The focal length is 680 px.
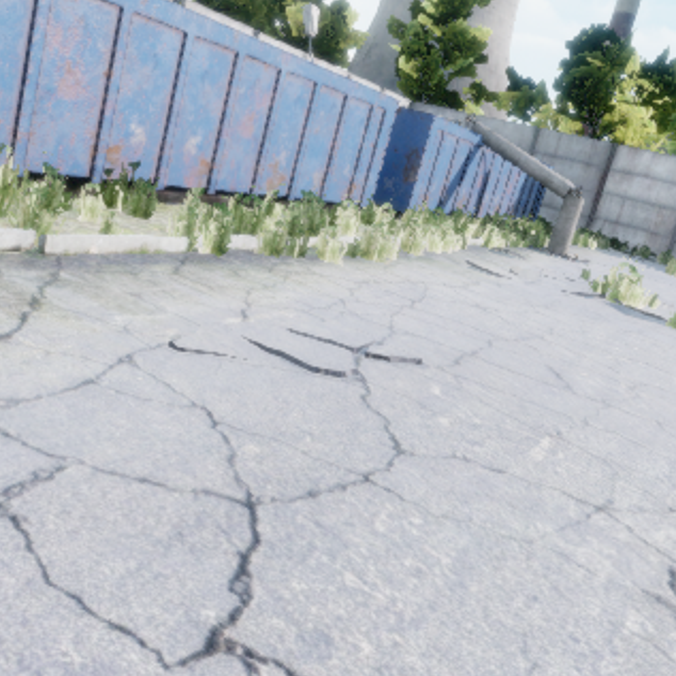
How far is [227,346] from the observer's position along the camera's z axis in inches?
153

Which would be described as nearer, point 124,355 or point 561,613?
point 561,613

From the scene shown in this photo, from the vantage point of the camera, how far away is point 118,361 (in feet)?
10.9

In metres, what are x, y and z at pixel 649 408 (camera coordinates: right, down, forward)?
(2.25, 0.48, 5.19)

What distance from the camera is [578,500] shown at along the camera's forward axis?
3287 mm

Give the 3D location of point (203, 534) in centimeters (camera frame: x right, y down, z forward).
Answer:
(-44, 62, 222)

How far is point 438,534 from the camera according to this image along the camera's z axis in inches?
104

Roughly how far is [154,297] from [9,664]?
3155 mm

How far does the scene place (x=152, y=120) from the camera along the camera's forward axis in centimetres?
761

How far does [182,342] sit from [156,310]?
2.07ft

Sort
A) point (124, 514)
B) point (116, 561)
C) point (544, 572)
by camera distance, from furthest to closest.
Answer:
point (544, 572) → point (124, 514) → point (116, 561)

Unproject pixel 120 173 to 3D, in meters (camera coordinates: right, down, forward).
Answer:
(-2.34, -1.78, 7.06)

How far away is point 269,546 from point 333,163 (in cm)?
981

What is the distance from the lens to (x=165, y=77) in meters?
7.53

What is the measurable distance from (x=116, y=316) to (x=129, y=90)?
4252mm

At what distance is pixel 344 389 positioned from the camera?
12.6ft

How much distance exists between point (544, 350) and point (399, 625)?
4.40m

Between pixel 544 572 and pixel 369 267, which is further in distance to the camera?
pixel 369 267

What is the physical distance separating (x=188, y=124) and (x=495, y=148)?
10.6 meters

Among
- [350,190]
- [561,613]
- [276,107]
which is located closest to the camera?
[561,613]

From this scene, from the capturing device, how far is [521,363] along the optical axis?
545cm

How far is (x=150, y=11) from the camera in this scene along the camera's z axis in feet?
22.8

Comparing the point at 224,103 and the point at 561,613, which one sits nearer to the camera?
the point at 561,613
